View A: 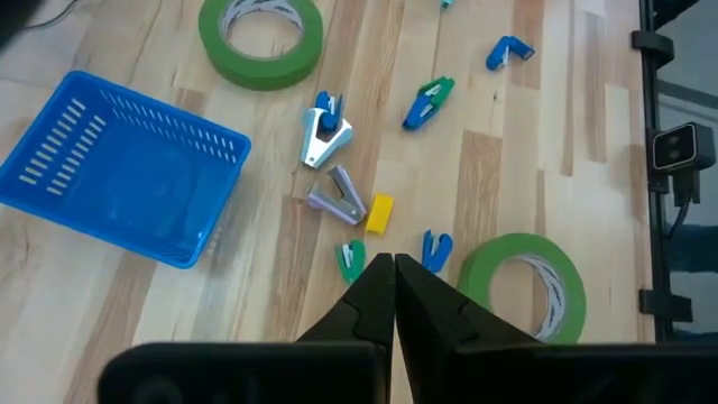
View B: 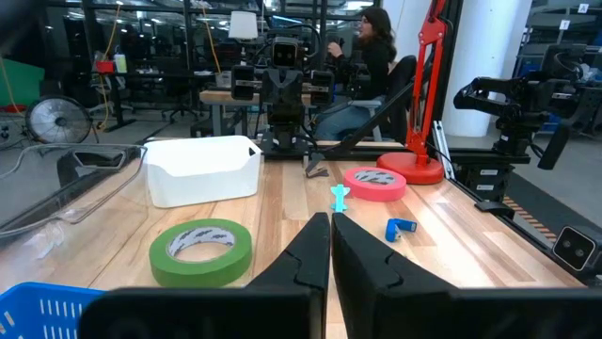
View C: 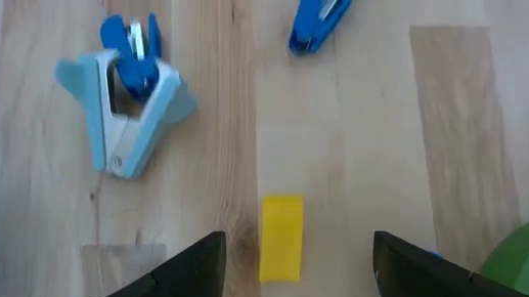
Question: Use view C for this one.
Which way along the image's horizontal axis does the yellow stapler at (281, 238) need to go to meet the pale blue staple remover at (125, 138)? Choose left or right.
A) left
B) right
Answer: A) left

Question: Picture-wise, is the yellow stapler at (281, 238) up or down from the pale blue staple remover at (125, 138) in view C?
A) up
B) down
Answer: B) down

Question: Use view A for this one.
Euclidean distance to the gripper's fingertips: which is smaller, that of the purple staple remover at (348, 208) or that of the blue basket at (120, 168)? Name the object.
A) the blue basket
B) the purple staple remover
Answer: B) the purple staple remover

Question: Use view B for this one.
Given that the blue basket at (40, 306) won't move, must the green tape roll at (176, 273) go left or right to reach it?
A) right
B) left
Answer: B) left

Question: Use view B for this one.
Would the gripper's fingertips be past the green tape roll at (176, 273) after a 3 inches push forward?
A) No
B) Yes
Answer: A) No

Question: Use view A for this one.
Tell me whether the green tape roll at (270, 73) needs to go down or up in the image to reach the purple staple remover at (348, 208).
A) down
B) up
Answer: A) down

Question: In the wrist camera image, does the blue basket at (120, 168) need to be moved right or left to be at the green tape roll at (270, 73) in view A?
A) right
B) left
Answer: A) right

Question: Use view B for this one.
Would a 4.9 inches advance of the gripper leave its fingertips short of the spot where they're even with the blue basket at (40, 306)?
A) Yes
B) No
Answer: B) No

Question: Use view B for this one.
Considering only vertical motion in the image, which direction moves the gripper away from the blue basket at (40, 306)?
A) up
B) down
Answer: A) up

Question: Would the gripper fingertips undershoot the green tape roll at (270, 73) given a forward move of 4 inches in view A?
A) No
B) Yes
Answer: B) Yes

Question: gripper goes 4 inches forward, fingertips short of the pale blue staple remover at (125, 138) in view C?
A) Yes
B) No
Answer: B) No

